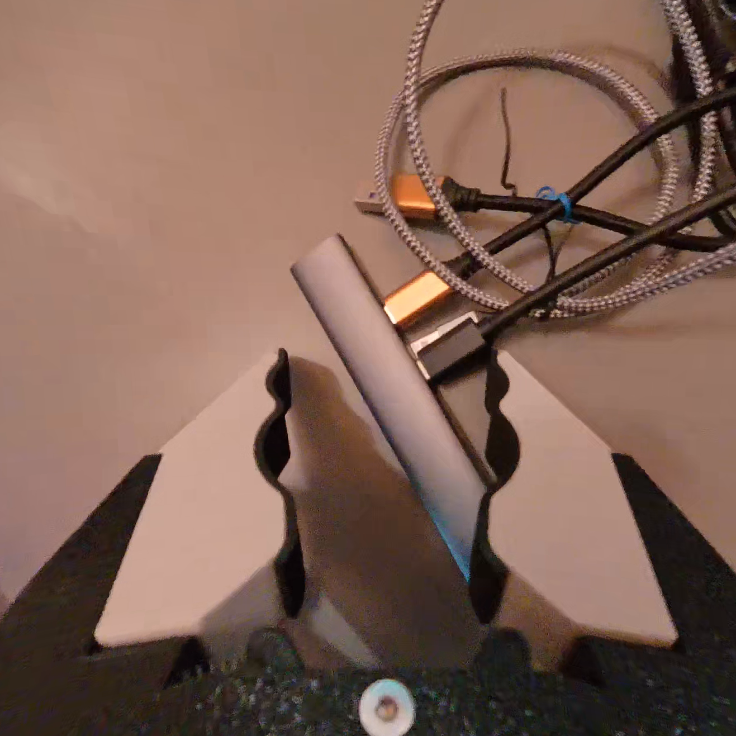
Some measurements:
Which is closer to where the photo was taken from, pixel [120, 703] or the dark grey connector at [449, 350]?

Pixel [120, 703].

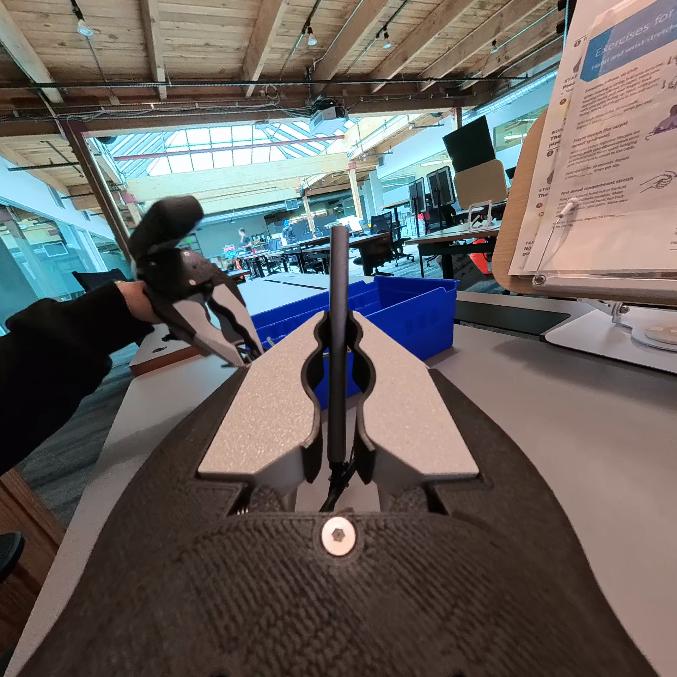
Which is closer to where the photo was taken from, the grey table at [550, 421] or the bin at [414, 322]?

The grey table.

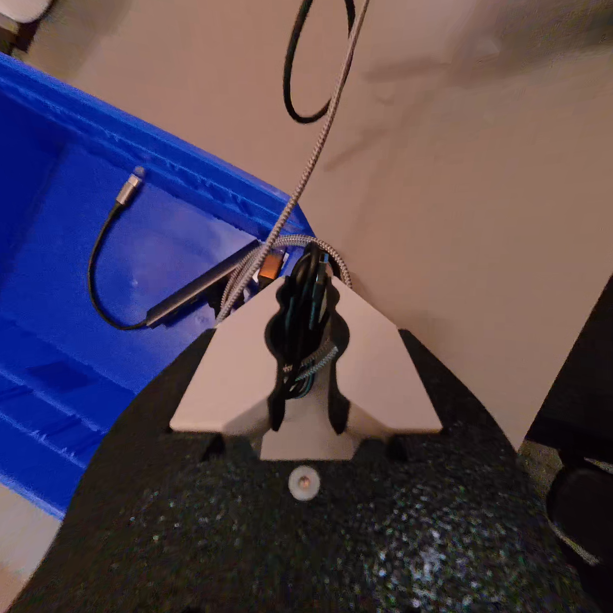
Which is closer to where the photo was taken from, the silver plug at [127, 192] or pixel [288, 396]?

Pixel [288, 396].

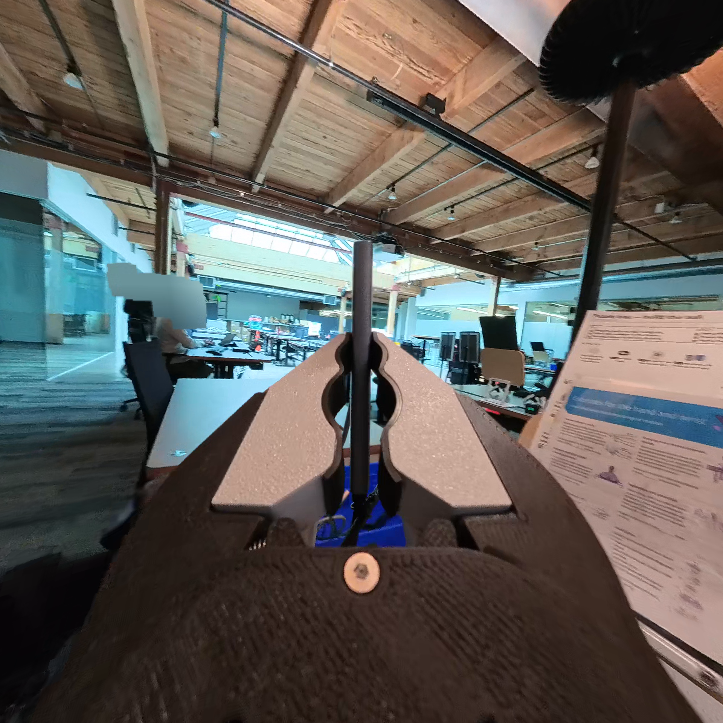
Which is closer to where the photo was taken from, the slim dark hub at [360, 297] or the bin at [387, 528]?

The slim dark hub.

